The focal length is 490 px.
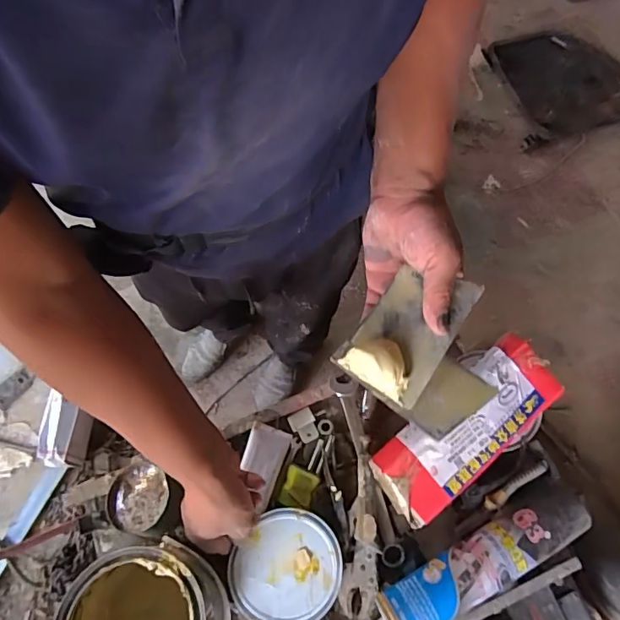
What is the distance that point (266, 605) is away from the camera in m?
0.602

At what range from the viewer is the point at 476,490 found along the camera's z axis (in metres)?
0.636

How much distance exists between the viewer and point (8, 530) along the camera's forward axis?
123.5 centimetres

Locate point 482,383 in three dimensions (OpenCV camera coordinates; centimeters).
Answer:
(15.2, 6.5, 42.8)

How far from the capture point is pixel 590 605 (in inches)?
45.35

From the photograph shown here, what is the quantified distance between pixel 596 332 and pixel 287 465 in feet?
4.233

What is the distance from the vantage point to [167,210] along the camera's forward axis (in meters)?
0.372

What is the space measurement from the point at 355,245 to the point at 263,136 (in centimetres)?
41.3

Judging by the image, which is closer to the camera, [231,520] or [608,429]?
[231,520]

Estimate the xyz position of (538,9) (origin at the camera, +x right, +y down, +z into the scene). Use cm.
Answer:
(96.3, -126.6, 205.4)

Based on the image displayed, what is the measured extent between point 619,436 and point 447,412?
129.0 centimetres

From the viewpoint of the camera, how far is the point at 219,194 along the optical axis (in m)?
0.371

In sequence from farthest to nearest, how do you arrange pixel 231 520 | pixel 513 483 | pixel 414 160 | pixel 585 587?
pixel 585 587 → pixel 513 483 → pixel 231 520 → pixel 414 160

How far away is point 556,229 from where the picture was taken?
5.395 ft

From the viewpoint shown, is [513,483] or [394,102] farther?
[513,483]

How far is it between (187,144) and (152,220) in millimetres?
98

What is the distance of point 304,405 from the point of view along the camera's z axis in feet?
2.250

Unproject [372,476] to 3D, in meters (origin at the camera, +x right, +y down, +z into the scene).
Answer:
(0.082, 0.217, 0.635)

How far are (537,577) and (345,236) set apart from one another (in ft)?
1.666

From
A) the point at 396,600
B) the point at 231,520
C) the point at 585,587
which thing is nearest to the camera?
the point at 231,520

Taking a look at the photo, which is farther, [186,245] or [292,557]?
[292,557]

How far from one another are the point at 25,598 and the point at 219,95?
1429mm

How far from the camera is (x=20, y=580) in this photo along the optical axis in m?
1.231
